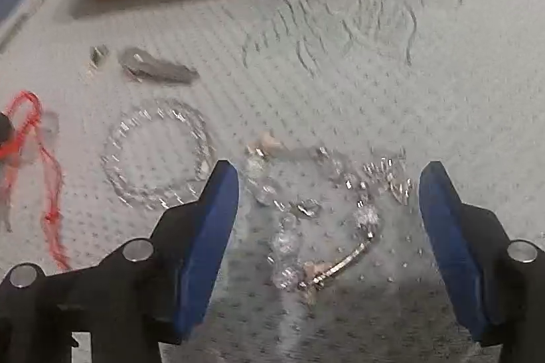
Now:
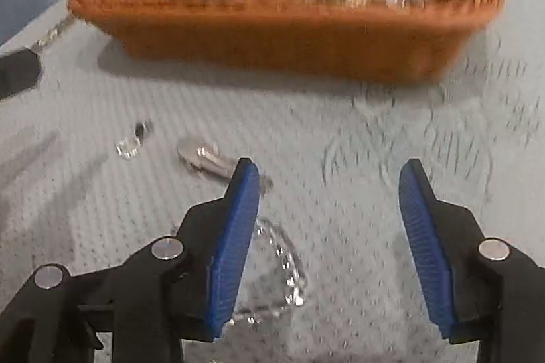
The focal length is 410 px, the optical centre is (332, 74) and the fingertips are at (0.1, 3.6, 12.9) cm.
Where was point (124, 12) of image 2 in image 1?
out of view
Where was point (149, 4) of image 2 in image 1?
out of view
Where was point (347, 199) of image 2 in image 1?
[267, 81]
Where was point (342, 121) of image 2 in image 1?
[269, 10]
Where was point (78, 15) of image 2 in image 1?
out of view
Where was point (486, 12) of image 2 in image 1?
out of view
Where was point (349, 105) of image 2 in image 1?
out of view
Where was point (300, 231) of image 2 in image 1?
[224, 121]
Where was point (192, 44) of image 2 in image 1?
out of view
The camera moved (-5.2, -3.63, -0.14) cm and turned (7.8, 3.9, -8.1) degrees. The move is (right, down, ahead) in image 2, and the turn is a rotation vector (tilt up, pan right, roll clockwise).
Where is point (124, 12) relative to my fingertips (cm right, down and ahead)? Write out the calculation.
Match in image 1: out of view, so can't triangulate
Depth by eye ≈ 22.3 cm
Right of the camera ≈ -12.5 cm
Down from the camera ≈ -3.7 cm
Offset = (right, down, depth) - fingertips = (-12.5, -3.7, 22.3) - (0.1, 3.6, 12.9) = (-12.6, -7.3, 9.4) cm
Is that point where the fingertips would close? no
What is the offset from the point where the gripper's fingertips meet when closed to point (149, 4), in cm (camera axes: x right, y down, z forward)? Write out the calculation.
Match in image 1: out of view, so can't triangulate
Depth by eye ≈ 22.4 cm
Right of the camera ≈ -10.8 cm
Down from the camera ≈ -4.1 cm
Offset = (right, down, depth) - fingertips = (-10.8, -4.1, 22.4) - (0.1, 3.6, 12.9) = (-10.9, -7.7, 9.5) cm
Is that point where the fingertips would close? no
